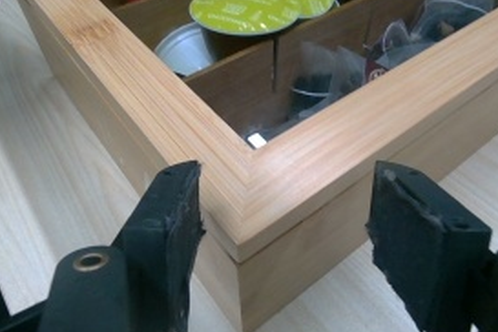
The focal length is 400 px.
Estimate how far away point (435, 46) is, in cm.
15.9
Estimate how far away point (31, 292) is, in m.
0.185
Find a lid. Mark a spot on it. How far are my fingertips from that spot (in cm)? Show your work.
Where the fingertips would meet: pixel (282, 187), depth ≈ 11.2 cm
Lid: pixel (241, 10), depth ≈ 18.5 cm
Ahead = object depth - fingertip depth = 18.5 - 11.2 = 7.3 cm
Right of the fingertips ≈ -1.3 cm
Down from the fingertips ≈ -7.8 cm
Distance = √(ahead² + right² + down²) = √(7.3² + (-1.3)² + (-7.8)²) = 10.8 cm
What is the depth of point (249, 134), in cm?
21.3
